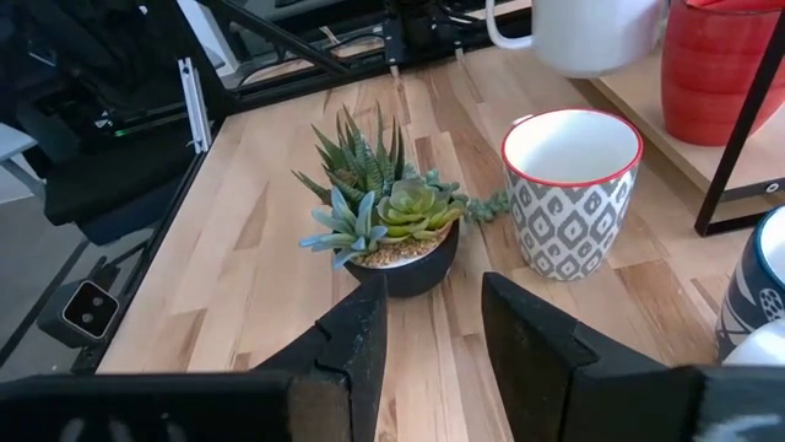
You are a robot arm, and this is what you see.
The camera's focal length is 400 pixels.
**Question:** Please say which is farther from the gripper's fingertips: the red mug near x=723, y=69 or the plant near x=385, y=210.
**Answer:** the red mug

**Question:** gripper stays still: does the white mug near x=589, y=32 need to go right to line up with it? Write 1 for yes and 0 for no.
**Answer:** 0

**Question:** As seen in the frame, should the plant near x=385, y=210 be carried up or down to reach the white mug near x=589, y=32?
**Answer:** up

